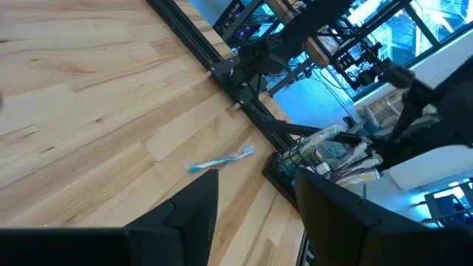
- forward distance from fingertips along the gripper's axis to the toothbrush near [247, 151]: 39 cm
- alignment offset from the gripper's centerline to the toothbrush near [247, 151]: 1 cm right, 16 cm down
